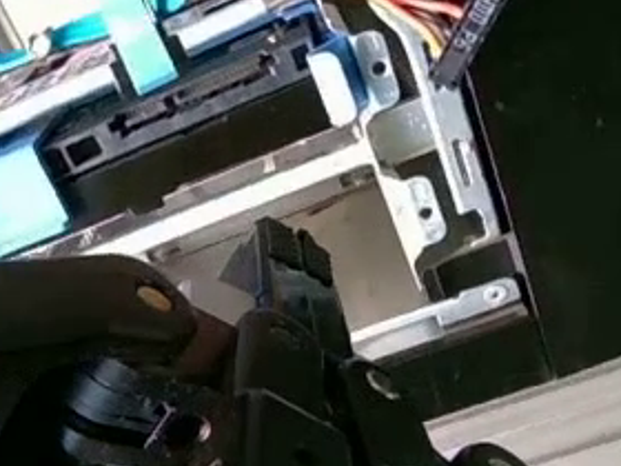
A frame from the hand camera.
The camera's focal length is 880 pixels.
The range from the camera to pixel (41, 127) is 204 mm.
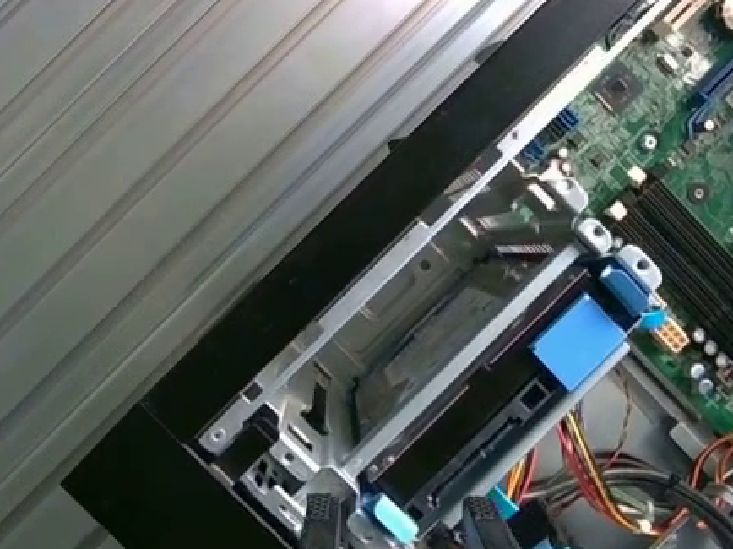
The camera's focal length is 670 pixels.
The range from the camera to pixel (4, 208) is 360 mm.
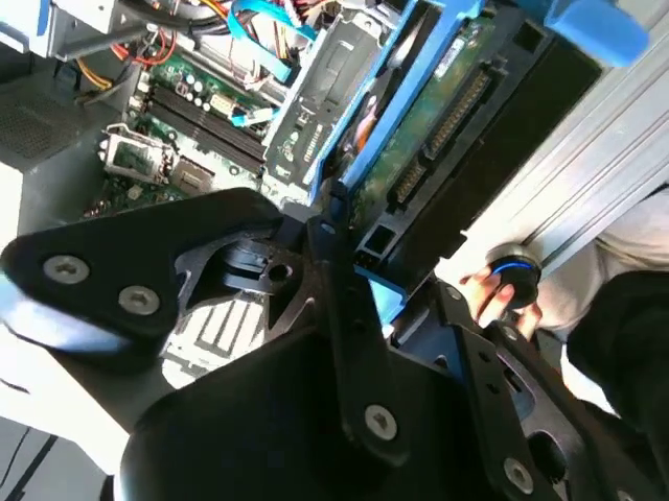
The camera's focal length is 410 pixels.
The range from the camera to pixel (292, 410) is 68 mm.
